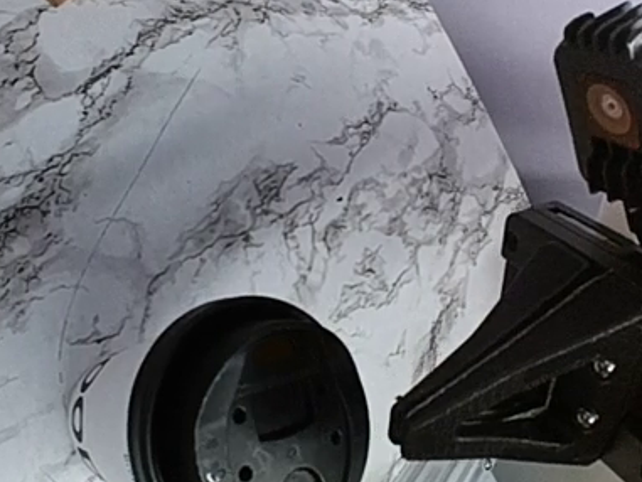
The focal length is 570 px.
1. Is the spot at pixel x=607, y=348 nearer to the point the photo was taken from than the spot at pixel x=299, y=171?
Yes
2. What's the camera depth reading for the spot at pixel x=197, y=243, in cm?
30.1 cm
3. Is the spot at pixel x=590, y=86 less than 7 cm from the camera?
No
